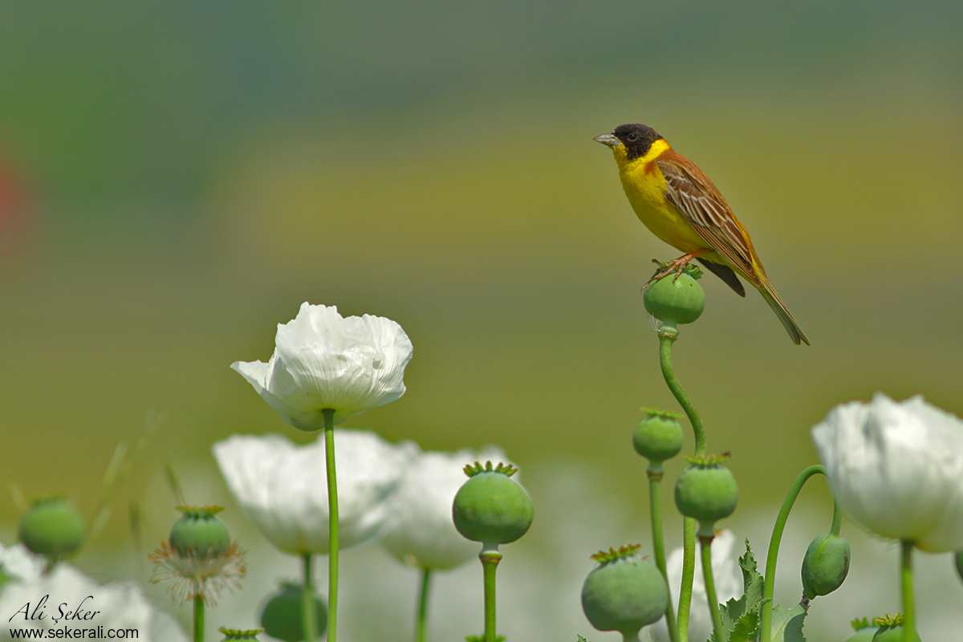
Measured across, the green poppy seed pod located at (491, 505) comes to 0.042 m.
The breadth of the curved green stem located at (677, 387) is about 0.006 m.
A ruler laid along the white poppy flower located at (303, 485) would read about 0.106 m.
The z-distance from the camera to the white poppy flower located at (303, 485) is 0.932 m.
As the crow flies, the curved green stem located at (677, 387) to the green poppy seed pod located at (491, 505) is 0.130 m.
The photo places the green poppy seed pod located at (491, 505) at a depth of 0.833 m.
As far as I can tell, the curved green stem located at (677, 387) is 0.875 m from the camera.
